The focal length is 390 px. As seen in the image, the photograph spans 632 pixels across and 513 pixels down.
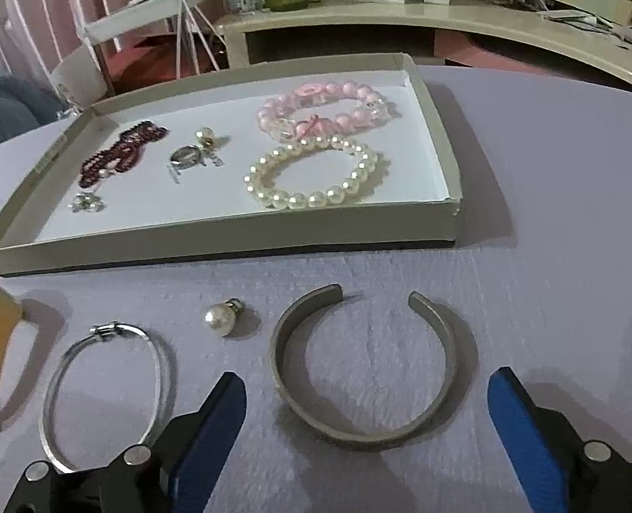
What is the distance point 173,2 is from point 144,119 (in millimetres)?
362

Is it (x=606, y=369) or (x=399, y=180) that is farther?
(x=399, y=180)

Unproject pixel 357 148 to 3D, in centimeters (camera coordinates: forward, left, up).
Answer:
(21.8, -2.3, 6.3)

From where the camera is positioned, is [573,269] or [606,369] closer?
[606,369]

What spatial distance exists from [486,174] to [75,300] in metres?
0.239

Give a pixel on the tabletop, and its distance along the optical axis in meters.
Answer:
(587, 219), 0.169 meters

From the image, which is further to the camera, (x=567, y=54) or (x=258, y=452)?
(x=567, y=54)

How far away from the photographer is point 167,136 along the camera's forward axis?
0.279 m

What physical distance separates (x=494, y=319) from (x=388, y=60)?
0.749 ft

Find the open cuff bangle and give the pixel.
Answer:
[369,369]

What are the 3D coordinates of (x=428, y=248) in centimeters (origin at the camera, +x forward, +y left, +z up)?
(16.9, -5.0, 0.4)

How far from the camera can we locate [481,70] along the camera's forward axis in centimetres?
30.8

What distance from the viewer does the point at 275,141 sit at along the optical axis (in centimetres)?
24.5

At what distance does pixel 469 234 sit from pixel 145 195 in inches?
7.61

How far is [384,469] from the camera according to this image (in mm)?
109

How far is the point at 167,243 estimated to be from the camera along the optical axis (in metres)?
0.172

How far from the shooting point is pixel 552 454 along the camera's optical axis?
0.063 meters

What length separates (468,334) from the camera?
0.138 meters

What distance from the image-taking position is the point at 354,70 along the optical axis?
0.936 ft
